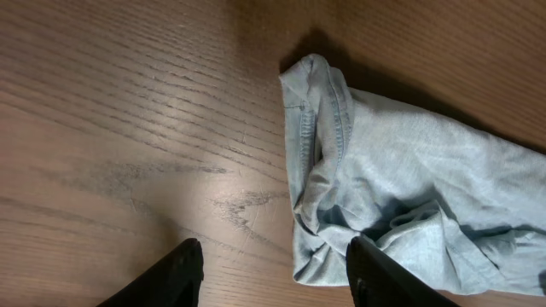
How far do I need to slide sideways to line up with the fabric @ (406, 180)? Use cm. 10.0 to the right
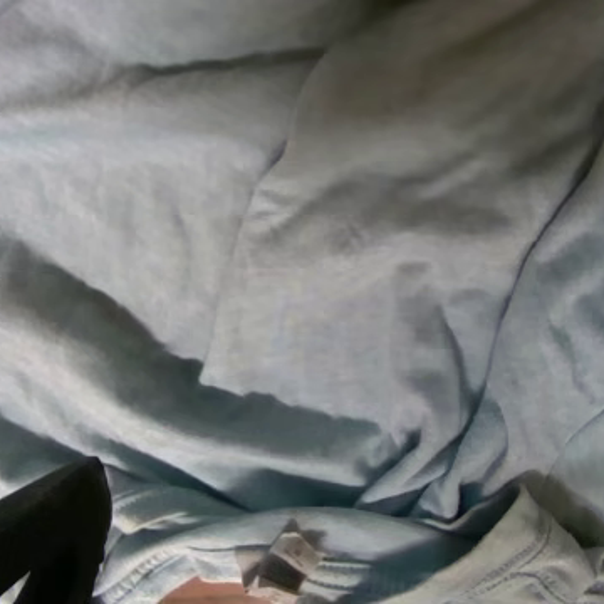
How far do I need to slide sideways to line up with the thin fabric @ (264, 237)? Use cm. 3.9 to the left
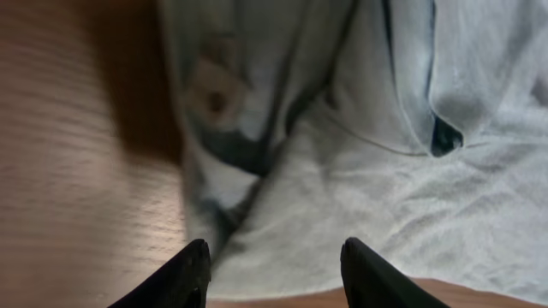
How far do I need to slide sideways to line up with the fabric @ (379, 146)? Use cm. 5.2 to the right
